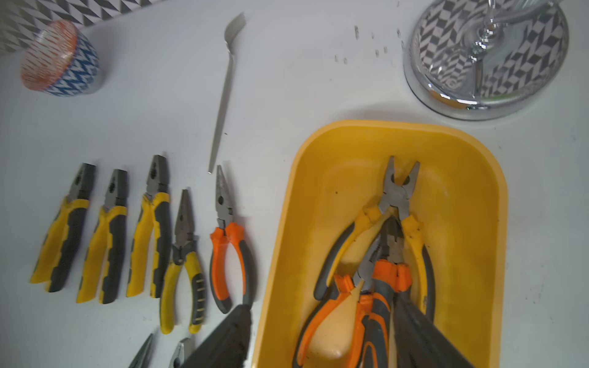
Centering the tool tip on the chrome stand at <484, 95> calls for a sideways translation of 6.8 inches right.
Measured in the wrist cam image, the chrome stand at <484, 95>'s vertical distance from the end effector's aim line is 3.1 inches up.
